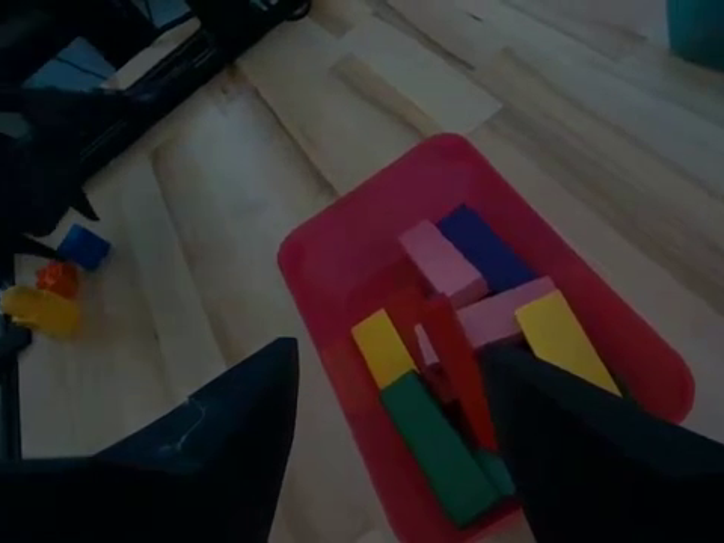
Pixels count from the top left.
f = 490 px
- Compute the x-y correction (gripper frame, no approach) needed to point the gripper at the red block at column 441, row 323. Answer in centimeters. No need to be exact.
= 3 right, 5 down
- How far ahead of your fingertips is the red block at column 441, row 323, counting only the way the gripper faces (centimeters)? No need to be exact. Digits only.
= 11
